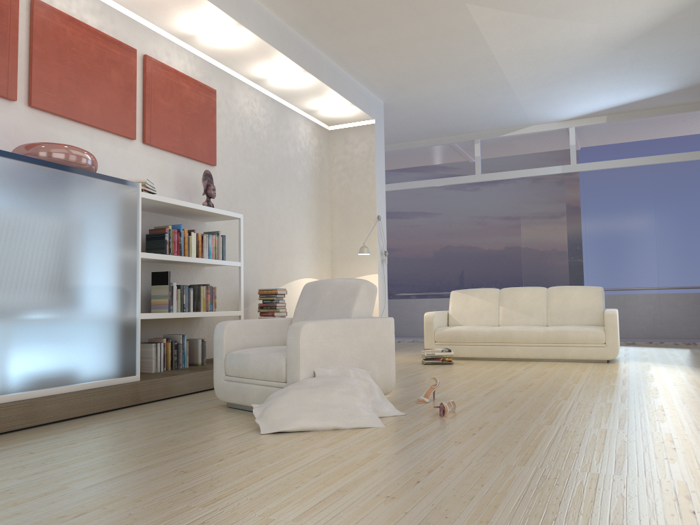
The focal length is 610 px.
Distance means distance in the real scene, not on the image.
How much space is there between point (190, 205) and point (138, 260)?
3.30 ft

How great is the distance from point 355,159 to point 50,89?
4.67 meters

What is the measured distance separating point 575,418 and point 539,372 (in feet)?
7.58

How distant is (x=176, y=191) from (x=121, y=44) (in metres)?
1.34

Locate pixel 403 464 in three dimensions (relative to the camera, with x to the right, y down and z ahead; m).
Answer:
(0.22, 0.84, 2.52)

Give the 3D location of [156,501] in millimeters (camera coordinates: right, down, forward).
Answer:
(-666, 824, 2091)

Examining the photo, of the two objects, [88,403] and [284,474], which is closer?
[284,474]

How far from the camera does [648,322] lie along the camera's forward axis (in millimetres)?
9175

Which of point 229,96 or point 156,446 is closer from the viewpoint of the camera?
point 156,446

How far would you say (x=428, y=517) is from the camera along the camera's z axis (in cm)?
189

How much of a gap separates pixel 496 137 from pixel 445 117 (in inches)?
50.4

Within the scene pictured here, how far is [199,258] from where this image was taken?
206 inches

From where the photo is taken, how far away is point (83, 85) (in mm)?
4701

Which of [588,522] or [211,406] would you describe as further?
[211,406]

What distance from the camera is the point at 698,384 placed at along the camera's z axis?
4.74 m

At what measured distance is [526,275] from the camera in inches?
392

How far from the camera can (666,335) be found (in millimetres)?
9067

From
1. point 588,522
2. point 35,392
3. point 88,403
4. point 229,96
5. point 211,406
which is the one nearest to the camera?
point 588,522

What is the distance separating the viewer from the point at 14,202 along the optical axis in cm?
342

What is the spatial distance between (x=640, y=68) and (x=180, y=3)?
18.6ft

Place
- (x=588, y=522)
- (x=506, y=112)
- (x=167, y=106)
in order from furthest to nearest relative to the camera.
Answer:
(x=506, y=112)
(x=167, y=106)
(x=588, y=522)

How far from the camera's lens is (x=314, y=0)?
5.80 meters

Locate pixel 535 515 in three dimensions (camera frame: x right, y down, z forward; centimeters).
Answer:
(58, 79, 189)
